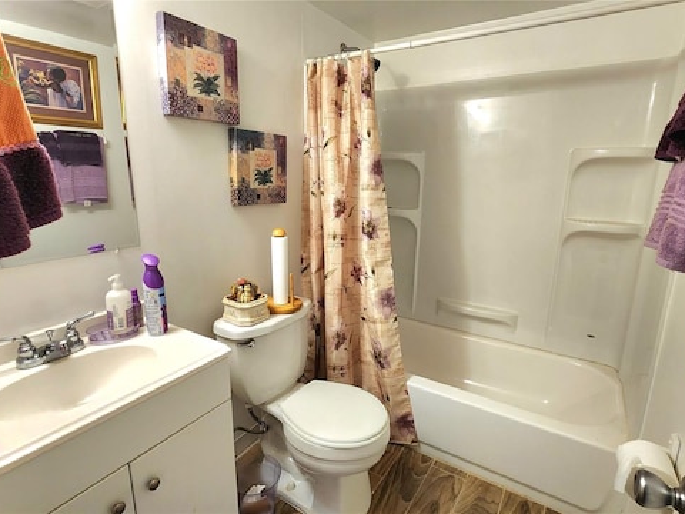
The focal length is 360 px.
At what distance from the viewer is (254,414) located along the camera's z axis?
165 cm

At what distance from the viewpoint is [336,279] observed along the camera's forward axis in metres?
1.73

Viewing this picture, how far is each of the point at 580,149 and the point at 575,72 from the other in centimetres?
38

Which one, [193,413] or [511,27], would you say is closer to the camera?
[193,413]

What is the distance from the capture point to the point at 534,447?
1494mm

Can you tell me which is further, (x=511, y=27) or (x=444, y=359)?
(x=444, y=359)

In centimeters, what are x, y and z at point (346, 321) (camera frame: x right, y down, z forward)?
(2, 32, 182)

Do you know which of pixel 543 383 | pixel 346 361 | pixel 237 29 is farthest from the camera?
pixel 543 383

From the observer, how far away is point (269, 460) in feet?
5.43

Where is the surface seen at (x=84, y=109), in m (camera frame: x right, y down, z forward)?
(-0.74, -0.42, 1.03)

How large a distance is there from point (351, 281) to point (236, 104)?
3.11 feet

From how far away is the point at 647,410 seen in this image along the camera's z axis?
1.32 metres

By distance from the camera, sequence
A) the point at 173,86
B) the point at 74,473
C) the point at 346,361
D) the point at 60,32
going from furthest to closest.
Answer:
the point at 346,361 → the point at 173,86 → the point at 60,32 → the point at 74,473

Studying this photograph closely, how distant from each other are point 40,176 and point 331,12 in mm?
1685

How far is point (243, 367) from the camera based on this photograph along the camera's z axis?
1.35m

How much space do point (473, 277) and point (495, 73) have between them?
118 centimetres

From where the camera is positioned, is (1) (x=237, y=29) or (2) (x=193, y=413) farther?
(1) (x=237, y=29)

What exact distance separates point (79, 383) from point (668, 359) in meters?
1.74

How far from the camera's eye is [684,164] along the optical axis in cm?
89

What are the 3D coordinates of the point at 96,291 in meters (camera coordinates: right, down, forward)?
(-0.77, 0.11, 1.12)

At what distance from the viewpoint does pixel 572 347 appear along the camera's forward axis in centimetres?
209

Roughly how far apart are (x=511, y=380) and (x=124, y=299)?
6.90 feet

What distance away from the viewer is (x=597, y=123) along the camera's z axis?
1.86 metres
